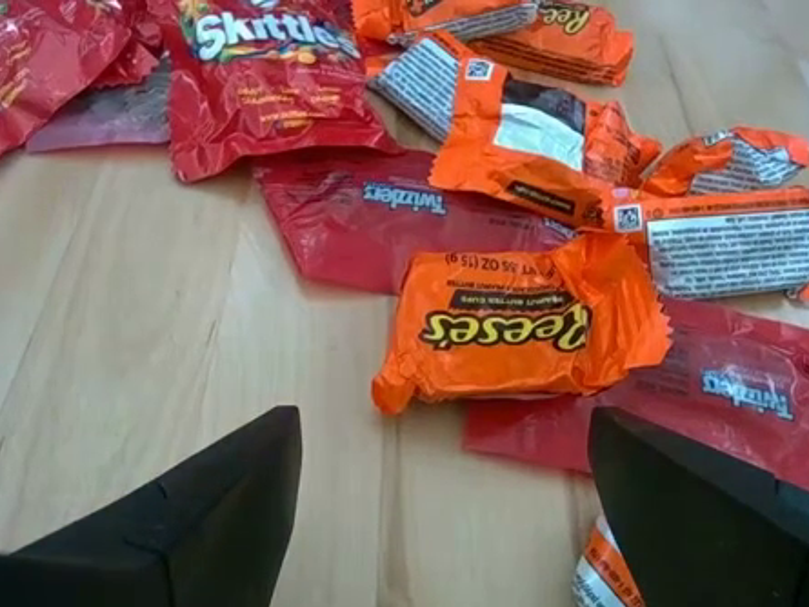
How much more must the gripper move forward for its fingers to be level with the orange packet near 524,324, in centimetres? Answer in JSON.
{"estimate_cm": 5}
Determine the left-right offset of the red candy packet near 749,389 from the fingertips. Measure in centimetres. Answer in JSON. Positive means right.
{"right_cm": 9}
How much lateral travel brings the tool tip in line with the orange packet near 524,324, in centimetres? Answer in JSON. Use signs: + is right.
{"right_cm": 2}
